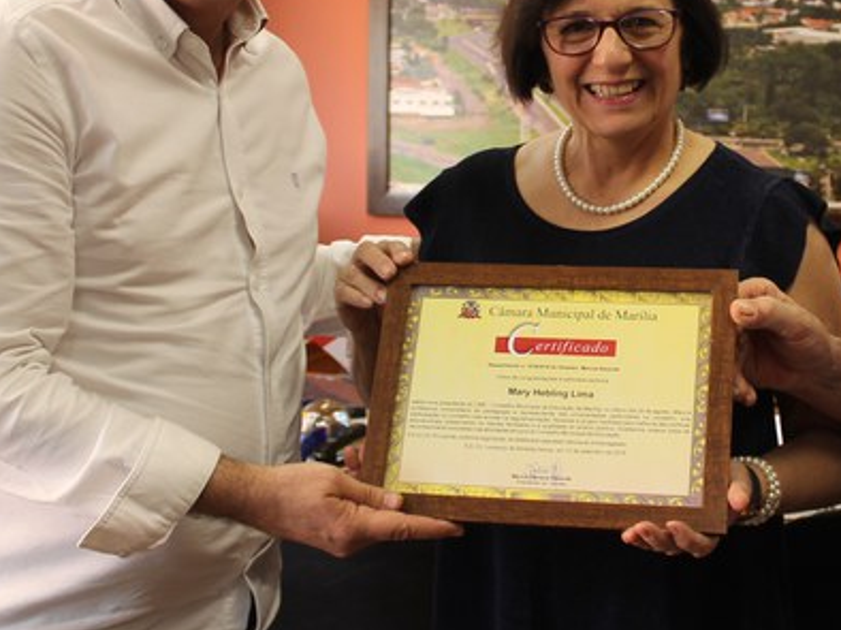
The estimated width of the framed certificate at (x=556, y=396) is 0.28 metres.
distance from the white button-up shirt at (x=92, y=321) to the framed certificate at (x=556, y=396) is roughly 0.36 metres
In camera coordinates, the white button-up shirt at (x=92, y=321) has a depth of 1.22 metres.
